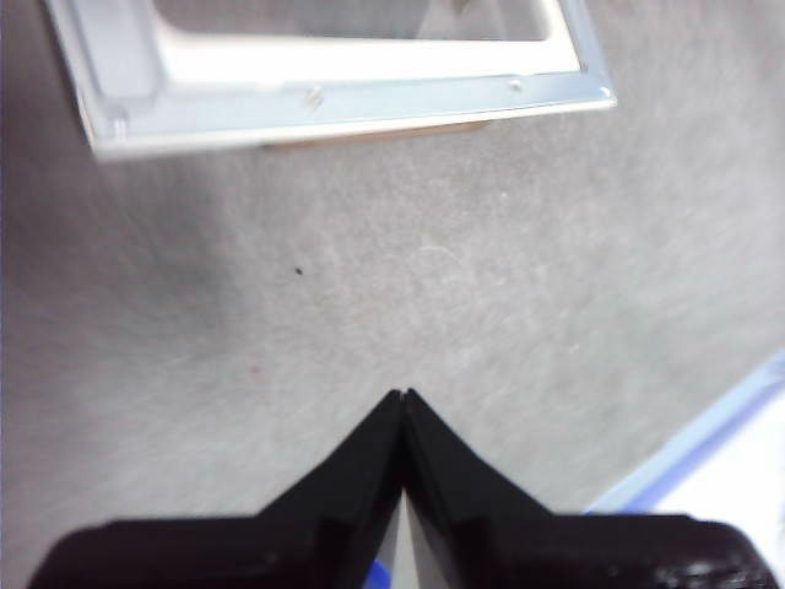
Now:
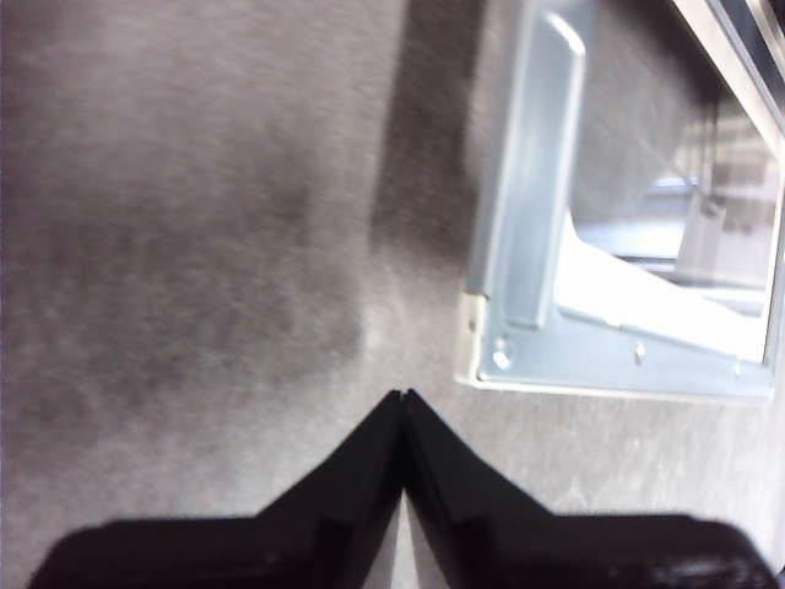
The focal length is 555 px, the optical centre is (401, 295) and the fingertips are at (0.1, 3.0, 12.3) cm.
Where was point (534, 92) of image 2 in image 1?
out of view
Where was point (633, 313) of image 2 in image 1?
[299, 71]
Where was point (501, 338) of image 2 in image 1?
[113, 108]
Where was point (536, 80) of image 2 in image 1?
out of view
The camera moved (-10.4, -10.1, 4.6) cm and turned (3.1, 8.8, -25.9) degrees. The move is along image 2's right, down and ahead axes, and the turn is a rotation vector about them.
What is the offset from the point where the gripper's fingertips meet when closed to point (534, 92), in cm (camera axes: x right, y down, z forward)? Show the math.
Match in image 1: out of view, so can't triangulate
Estimated depth ≈ 12.6 cm
Right of the camera = (x - centre x) × depth / focal length = (534 - 401) × 12.6 / 555 = 3.0 cm
Down from the camera = (y - centre y) × depth / focal length = (92 - 295) × 12.6 / 555 = -4.6 cm
Offset = (right, down, depth) - fingertips = (3.0, -4.6, 12.6) - (0.1, 3.0, 12.3) = (2.9, -7.6, 0.3) cm
If I closed now, would that point be between the fingertips? no
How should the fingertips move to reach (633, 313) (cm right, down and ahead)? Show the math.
Match in image 1: (299, 71)
Lens distortion: small
Without the rotation = (299, 71) rotated by (-3.1, -8.8, 25.9) degrees = (318, 58)
Disparity in x = 318 - 633 = -315 px
Pixels from centre = 318 - 401 = -83 px
Depth = (focal length × move right - pixels from centre × move ahead) / disparity = (555 × (-10.4) - (-83) × 4.6) / (-315) = (-5772 - (-381.8)) / (-315) = -5390.2 / (-315) = 17.1 cm
Right of the camera = (x - centre x) × depth / focal length = (633 - 401) × 17.1 / 555 = 7.1 cm
Down from the camera = (y - centre y) × depth / focal length = (313 - 295) × 17.1 / 555 = 0.6 cm
Offset = (right, down, depth) - fingertips = (7.1, 0.6, 17.1) - (0.1, 3.0, 12.3) = (7.0, -2.4, 4.8) cm
If I closed now, would that point be between the fingertips? no
